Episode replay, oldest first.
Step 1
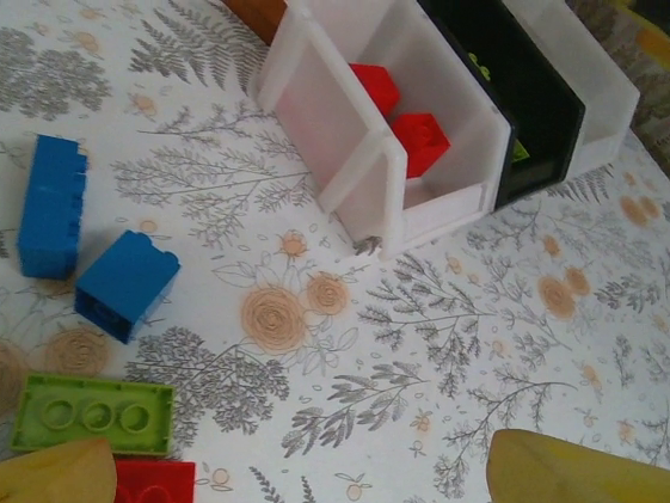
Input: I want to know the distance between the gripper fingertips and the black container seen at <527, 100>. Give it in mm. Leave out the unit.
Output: 427
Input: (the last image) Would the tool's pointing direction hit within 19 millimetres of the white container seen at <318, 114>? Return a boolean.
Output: false
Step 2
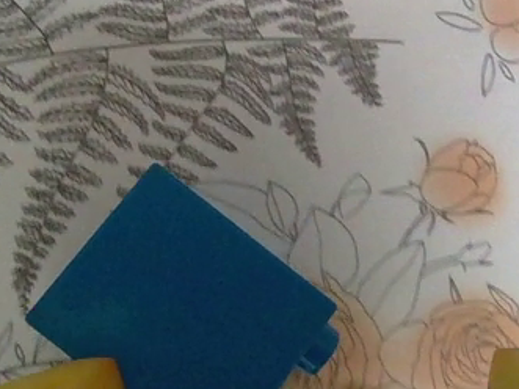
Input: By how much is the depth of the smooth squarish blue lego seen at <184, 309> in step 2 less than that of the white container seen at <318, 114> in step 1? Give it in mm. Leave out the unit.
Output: 206
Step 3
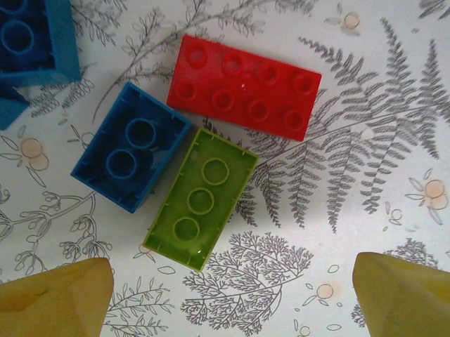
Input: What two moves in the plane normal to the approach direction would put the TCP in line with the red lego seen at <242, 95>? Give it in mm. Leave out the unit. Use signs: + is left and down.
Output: -5, -48
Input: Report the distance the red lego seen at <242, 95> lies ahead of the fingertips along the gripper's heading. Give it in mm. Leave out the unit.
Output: 53
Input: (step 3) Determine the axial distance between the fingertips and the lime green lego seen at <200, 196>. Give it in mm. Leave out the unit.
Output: 44
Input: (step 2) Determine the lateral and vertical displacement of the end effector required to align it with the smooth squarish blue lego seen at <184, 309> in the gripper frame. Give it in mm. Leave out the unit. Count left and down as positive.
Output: 18, -11
